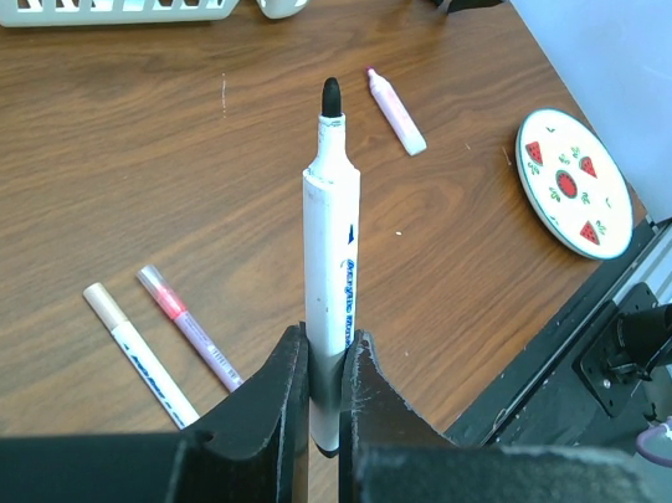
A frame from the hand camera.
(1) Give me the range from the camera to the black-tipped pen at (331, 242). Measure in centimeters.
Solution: The camera is 10.7 cm from the black-tipped pen at (331, 242).
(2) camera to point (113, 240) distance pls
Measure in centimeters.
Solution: 32.8 cm, roughly.
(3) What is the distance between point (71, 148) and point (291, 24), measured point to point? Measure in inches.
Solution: About 9.8 in apart.
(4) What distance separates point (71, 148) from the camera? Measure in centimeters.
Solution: About 33.7 cm from the camera.
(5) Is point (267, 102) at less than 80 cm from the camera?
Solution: yes
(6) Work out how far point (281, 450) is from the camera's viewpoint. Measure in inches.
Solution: It's about 3.3 in away.
